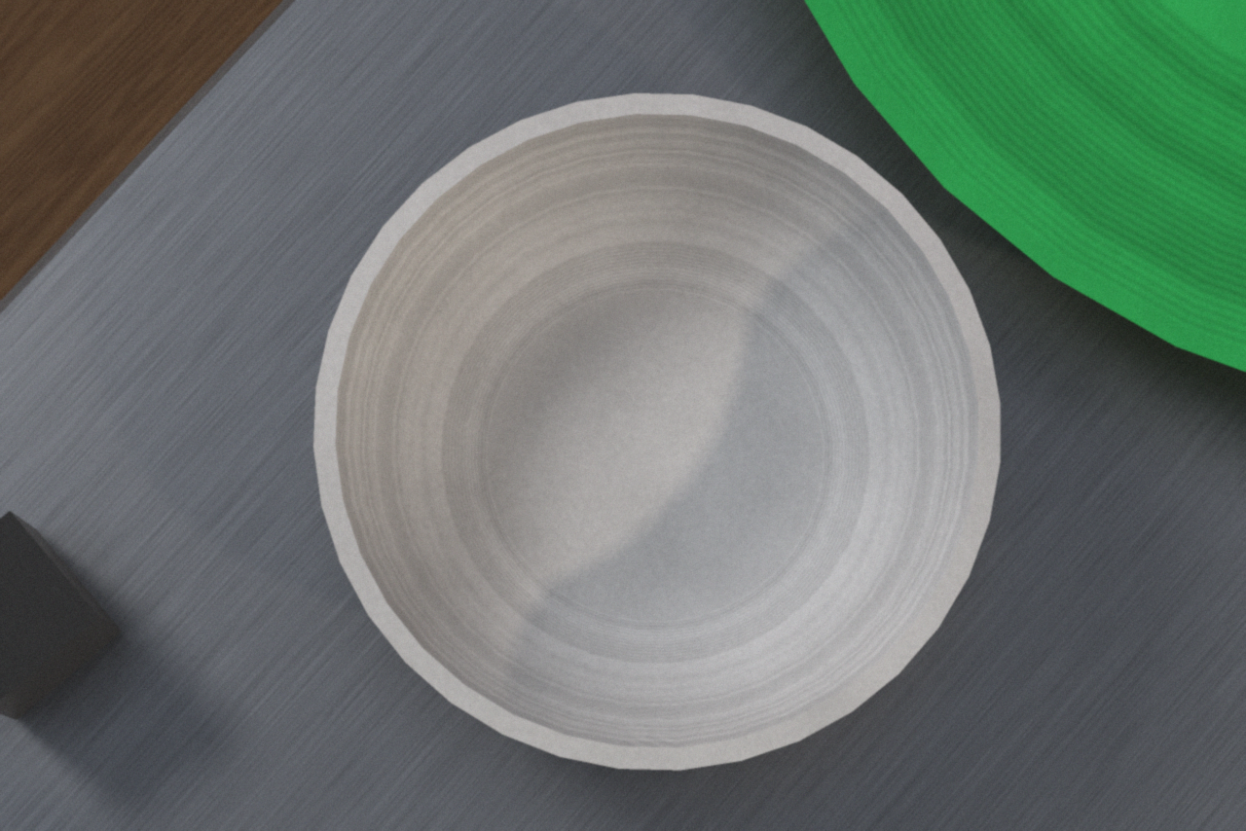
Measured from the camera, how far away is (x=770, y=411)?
43.8 cm

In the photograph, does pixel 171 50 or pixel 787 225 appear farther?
pixel 171 50

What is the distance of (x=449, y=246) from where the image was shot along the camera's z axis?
1.401 ft

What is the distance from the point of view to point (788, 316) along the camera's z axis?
0.439 meters

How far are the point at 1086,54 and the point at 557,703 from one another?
12.4 centimetres

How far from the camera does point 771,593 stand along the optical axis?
0.432 m

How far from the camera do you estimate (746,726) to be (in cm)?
41.0

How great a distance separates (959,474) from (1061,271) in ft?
0.107

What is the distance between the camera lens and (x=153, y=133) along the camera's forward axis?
1.402 m

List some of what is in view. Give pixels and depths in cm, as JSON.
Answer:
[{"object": "bowl", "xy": [657, 431], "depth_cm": 43.8}]

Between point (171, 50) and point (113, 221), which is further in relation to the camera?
point (171, 50)

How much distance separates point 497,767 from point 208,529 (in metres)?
0.055

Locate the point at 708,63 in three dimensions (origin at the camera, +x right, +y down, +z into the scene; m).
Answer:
(0.013, -0.053, 0.451)

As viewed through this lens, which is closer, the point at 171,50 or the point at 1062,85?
the point at 1062,85

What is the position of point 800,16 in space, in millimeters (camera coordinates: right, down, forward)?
(27, -60, 453)

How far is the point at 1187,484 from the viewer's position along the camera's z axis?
440 mm

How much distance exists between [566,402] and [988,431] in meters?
0.064

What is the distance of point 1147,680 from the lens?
0.435 m
